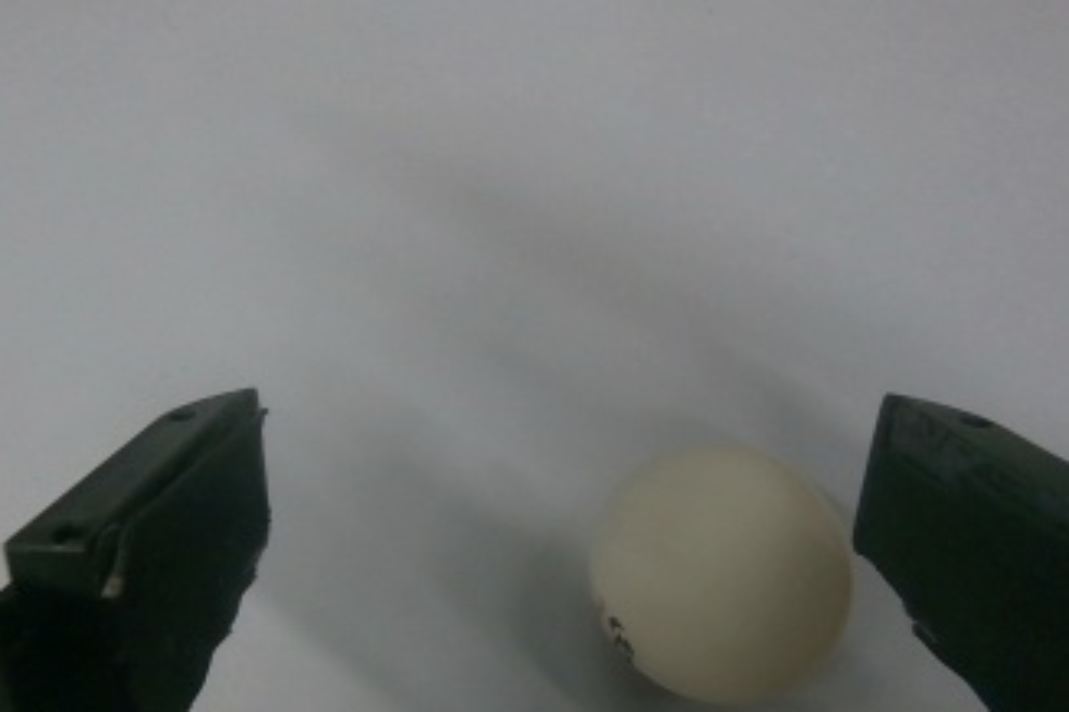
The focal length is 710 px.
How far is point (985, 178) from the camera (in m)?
0.170
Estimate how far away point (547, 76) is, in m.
0.187
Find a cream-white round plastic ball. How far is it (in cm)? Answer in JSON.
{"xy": [717, 553], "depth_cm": 10.1}
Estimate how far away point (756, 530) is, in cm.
10.0
